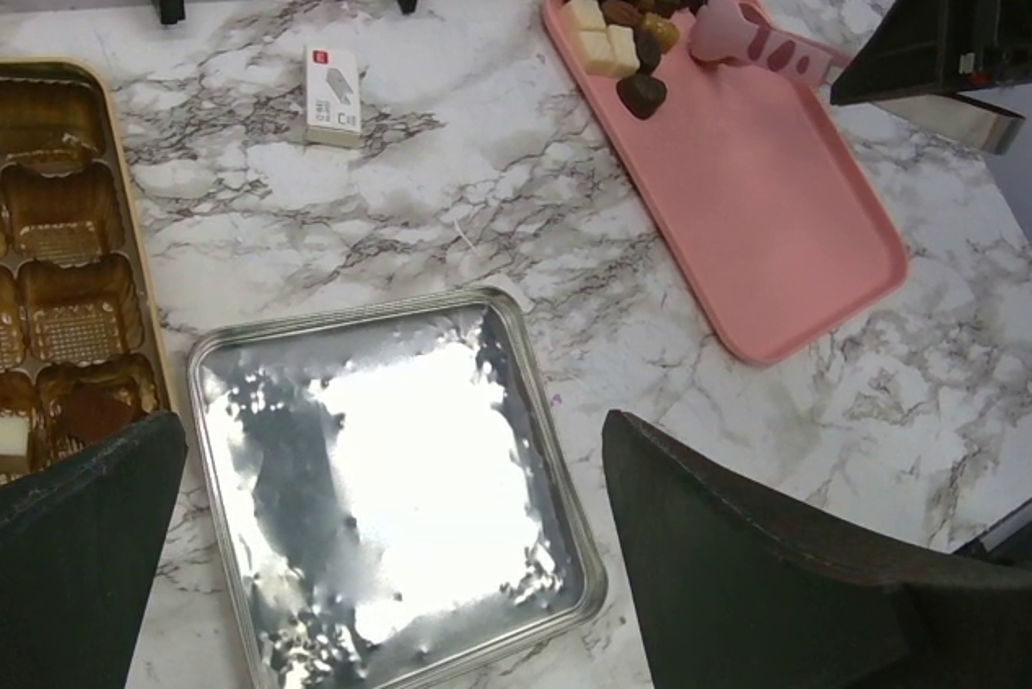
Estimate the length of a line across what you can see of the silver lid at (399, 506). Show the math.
Real size ≈ 18.7 cm
Edge pixels: (353, 310), (440, 680)
Size in pixels = sqrt((440 - 353)^2 + (680 - 310)^2) = 380 px
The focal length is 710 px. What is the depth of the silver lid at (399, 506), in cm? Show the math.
Distance from the camera = focal length * real size / size in pixels = 710 * 18.7 / 380 = 34.9 cm
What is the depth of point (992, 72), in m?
0.347
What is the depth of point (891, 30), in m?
0.387
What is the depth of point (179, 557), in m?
0.311
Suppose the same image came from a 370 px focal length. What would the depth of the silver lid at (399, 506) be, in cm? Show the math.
Distance from the camera = focal length * real size / size in pixels = 370 * 18.7 / 380 = 18.2 cm
